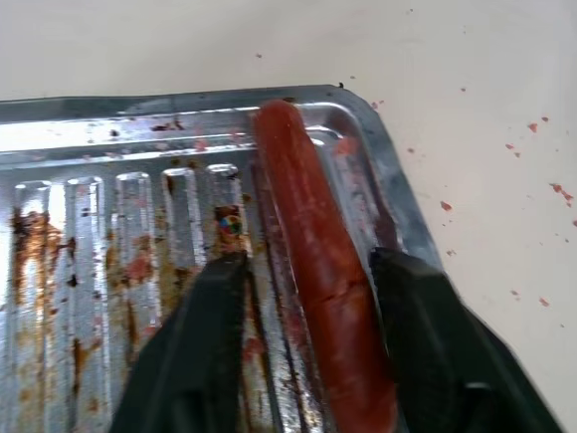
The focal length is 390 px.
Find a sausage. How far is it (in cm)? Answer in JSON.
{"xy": [334, 291], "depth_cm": 8.7}
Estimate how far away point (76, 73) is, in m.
0.135
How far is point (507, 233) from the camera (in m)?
0.130
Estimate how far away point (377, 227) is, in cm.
12.0
